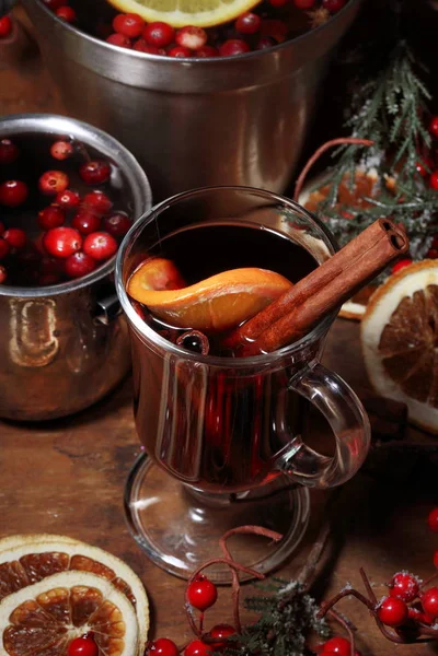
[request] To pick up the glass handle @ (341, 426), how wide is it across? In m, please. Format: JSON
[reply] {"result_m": 0.03}
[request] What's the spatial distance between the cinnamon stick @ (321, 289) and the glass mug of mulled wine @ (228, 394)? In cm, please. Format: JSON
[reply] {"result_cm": 5}
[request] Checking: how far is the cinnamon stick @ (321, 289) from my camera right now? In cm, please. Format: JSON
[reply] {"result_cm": 53}
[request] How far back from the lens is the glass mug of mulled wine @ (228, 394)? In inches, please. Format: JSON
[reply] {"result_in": 21}
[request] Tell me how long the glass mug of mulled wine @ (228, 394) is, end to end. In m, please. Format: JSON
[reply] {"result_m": 0.15}
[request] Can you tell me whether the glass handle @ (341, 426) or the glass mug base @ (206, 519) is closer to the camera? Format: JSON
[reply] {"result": "glass handle"}
